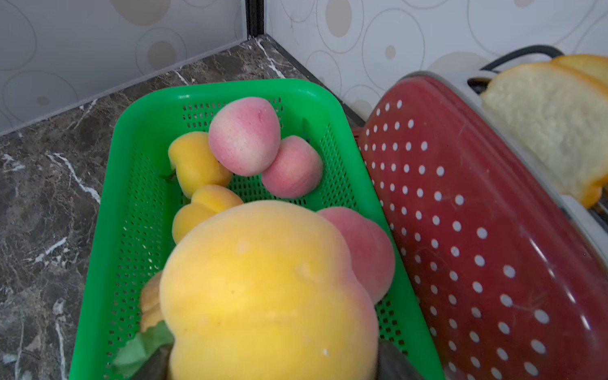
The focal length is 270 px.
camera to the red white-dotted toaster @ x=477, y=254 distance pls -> 188 mm.
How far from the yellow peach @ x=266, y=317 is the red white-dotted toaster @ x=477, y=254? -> 167 mm.
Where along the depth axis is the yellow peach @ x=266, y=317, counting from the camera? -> 72 mm.
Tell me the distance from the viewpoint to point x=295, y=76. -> 524 mm.
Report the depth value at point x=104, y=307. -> 198 mm.
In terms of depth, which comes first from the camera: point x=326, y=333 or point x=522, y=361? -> Point x=326, y=333.
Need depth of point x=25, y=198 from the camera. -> 327 mm.
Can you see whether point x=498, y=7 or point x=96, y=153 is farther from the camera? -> Point x=96, y=153.
